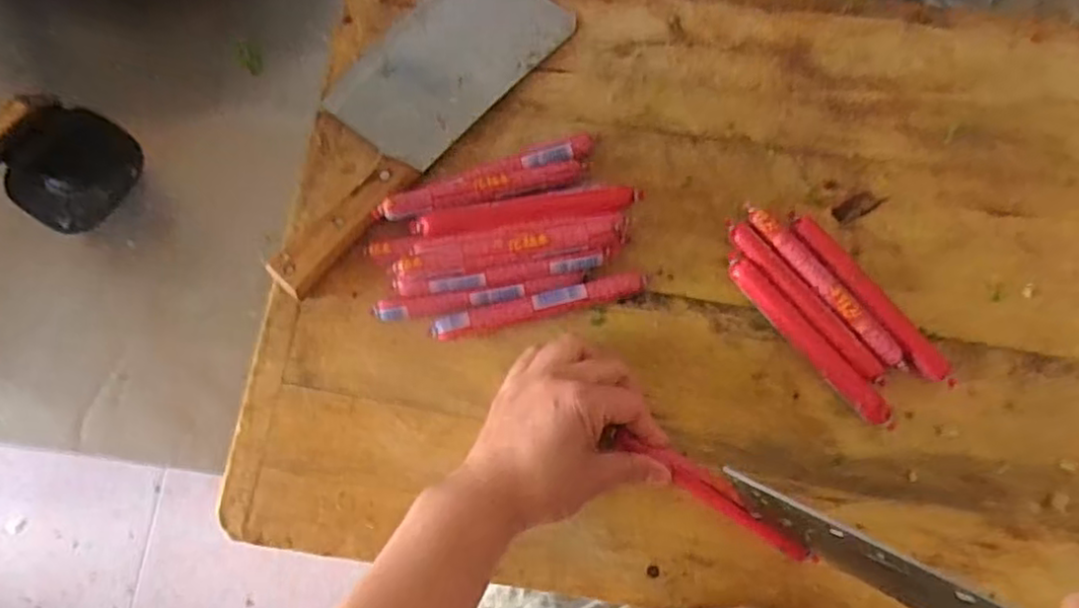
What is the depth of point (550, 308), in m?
0.441
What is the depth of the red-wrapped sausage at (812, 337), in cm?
44.3
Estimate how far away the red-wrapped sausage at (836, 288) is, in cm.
45.3
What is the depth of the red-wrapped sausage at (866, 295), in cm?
45.4
